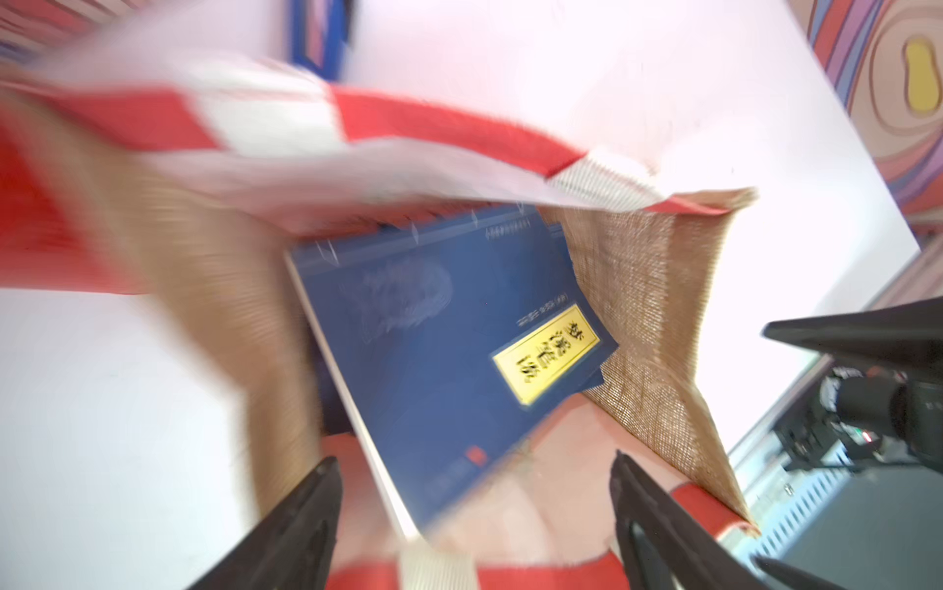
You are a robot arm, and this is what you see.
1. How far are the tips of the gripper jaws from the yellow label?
11.8cm
